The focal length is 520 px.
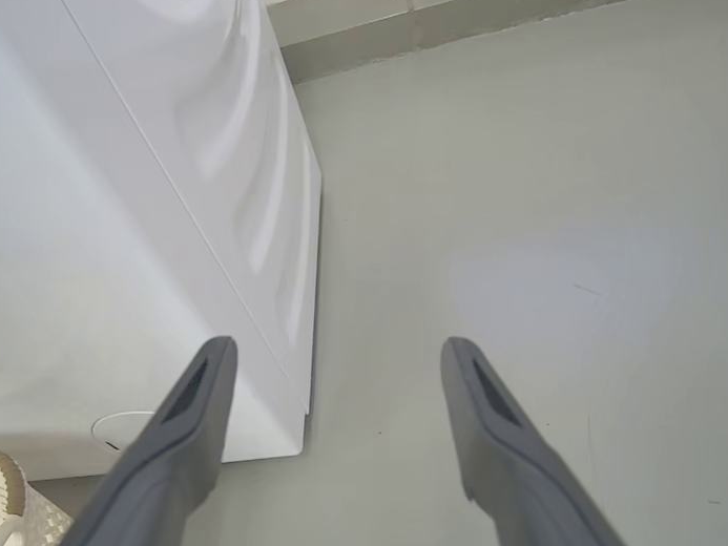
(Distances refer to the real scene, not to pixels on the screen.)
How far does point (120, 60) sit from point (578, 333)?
0.426 metres

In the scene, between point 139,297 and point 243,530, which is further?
point 243,530

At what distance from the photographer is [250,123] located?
437mm

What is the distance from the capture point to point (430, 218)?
640 millimetres

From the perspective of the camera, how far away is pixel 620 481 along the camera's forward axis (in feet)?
1.268

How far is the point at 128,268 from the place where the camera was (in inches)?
10.25

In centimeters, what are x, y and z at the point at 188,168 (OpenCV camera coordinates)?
(-10.6, -6.3, 30.2)

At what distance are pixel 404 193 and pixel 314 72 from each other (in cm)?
39.7

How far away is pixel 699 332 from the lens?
45.4 centimetres

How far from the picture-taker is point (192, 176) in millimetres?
306

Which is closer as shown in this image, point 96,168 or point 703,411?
point 96,168

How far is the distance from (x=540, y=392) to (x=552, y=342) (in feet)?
0.175

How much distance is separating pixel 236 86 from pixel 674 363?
42.7 cm

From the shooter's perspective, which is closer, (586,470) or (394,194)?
(586,470)

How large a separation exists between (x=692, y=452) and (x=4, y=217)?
1.546ft

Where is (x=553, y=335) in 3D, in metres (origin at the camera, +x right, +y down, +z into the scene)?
(0.174, 0.058, 0.485)

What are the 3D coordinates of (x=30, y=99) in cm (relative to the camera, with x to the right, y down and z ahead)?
(-13.2, -6.9, 19.1)

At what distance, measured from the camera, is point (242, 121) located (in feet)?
1.361

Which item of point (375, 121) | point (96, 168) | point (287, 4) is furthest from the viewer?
point (287, 4)

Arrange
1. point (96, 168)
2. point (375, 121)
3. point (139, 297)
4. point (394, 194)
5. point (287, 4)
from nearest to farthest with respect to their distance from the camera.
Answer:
point (96, 168) → point (139, 297) → point (394, 194) → point (375, 121) → point (287, 4)

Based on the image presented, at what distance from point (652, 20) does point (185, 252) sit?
88.2cm

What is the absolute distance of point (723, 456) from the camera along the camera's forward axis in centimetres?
38.2

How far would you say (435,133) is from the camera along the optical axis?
766 millimetres
